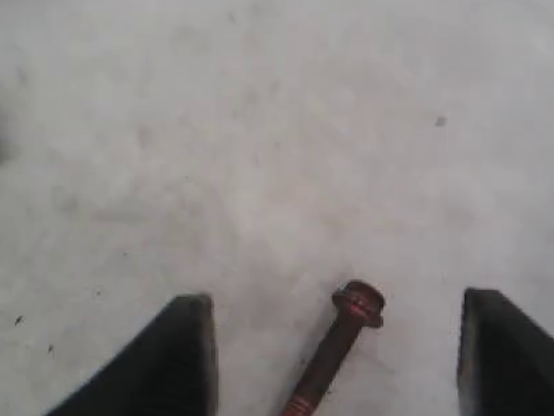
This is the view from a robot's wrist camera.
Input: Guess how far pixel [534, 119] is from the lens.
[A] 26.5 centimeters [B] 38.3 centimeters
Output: A
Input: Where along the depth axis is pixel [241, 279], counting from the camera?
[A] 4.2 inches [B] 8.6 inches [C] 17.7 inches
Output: B
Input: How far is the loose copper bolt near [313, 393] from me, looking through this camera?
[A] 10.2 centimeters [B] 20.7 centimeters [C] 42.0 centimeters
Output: B
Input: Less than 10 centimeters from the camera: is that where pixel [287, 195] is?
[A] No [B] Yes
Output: A
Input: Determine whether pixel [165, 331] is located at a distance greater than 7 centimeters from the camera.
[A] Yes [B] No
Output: A
